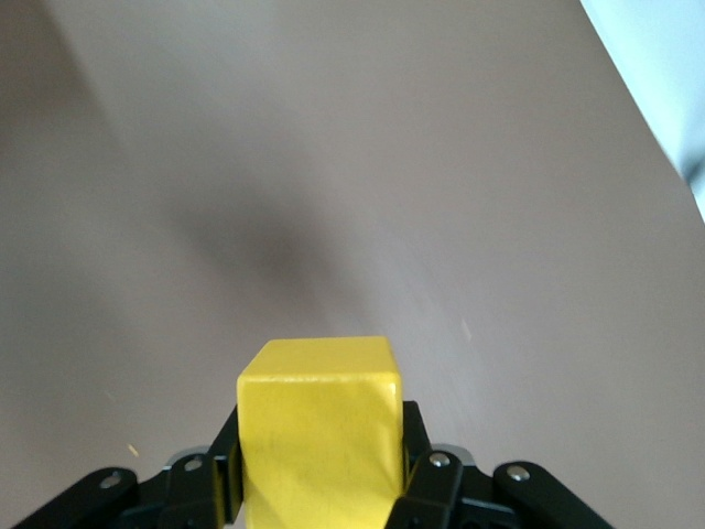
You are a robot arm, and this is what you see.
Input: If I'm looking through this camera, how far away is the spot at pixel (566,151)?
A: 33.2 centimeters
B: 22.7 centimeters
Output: A
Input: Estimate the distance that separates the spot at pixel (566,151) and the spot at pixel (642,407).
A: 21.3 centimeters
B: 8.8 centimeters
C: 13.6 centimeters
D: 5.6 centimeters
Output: A
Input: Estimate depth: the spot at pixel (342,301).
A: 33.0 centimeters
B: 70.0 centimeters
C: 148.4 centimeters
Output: A
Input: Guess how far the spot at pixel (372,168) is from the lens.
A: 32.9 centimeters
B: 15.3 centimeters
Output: A
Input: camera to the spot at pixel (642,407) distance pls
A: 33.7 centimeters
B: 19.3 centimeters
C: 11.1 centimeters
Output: A
